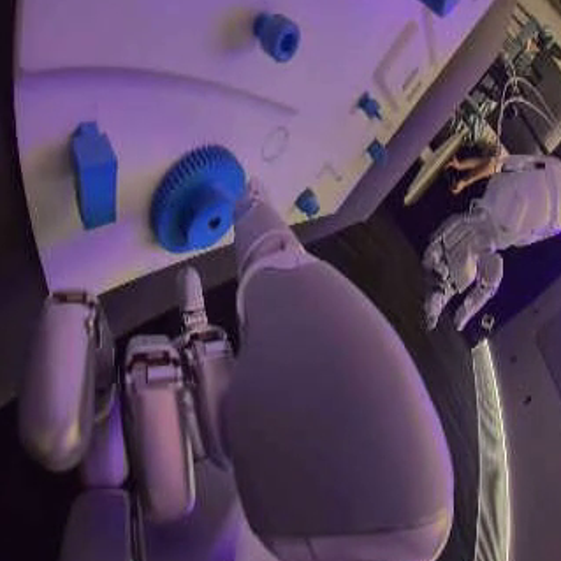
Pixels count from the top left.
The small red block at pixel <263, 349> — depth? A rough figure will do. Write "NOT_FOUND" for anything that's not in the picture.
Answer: NOT_FOUND
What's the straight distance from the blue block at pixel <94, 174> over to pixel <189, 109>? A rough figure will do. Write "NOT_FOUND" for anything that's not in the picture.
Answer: 0.05 metres
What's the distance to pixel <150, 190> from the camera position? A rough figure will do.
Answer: 0.11 metres
